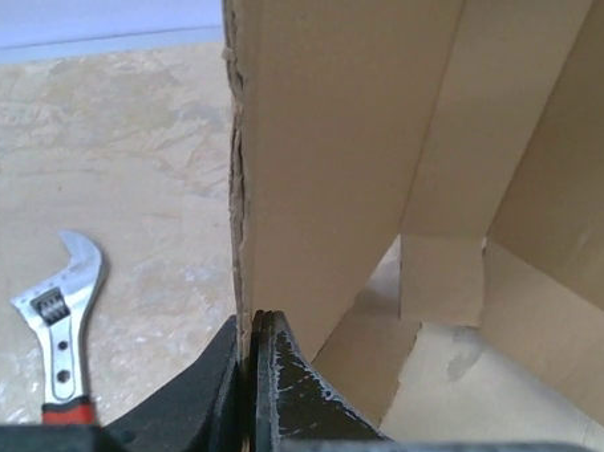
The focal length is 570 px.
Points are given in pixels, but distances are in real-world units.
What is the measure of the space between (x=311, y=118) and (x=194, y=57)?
1.186 ft

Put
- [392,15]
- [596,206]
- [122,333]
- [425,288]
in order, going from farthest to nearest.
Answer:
[122,333], [425,288], [596,206], [392,15]

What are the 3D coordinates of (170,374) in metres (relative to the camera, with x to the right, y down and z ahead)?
(-0.089, 0.100, 0.382)

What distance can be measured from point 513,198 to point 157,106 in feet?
0.972

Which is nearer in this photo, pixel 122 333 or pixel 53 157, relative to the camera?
pixel 122 333

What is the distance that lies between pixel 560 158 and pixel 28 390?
0.360 m

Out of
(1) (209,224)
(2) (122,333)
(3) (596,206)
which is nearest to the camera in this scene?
(3) (596,206)

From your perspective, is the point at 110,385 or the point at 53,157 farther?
the point at 53,157

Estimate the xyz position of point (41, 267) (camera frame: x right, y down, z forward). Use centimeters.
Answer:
(-18.9, 3.0, 40.7)

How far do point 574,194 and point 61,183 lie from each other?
0.363 metres

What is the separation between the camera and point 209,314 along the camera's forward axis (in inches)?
15.89

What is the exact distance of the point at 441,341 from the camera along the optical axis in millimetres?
411

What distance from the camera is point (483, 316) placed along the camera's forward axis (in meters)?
0.374

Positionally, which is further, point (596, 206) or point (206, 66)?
point (206, 66)

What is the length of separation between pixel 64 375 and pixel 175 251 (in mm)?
115

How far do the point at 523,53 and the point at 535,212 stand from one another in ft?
0.363

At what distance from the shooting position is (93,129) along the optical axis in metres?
0.466

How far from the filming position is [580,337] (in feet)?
1.199

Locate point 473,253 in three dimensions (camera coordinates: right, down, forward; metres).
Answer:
(0.114, 0.019, 0.381)

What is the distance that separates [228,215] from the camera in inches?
17.38

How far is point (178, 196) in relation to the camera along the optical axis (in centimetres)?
44.5

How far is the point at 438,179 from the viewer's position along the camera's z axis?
339mm

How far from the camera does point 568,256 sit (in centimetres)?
35.9
